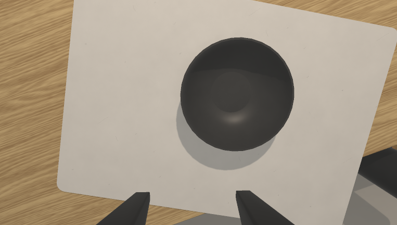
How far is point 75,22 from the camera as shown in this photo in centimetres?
46.3

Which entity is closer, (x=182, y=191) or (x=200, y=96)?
(x=200, y=96)

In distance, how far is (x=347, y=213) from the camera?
837mm

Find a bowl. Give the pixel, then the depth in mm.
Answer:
[237,94], 492 mm

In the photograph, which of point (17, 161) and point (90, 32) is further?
point (17, 161)

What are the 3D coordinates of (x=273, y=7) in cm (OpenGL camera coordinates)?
(12.7, 17.8, -47.2)

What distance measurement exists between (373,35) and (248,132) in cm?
27.6

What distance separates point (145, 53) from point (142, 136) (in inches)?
5.85

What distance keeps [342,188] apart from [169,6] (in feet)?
1.53

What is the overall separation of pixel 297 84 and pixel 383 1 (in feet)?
0.65

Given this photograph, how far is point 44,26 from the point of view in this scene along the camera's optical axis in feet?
1.52

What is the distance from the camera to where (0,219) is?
0.52 m

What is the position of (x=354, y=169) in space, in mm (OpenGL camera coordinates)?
(296, -107, -531)

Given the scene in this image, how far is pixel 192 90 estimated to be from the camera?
0.47 metres

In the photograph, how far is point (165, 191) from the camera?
1.716ft

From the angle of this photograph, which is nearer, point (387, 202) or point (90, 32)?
point (90, 32)

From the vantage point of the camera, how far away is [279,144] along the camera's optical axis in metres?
0.52

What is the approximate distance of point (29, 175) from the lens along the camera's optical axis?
0.51m
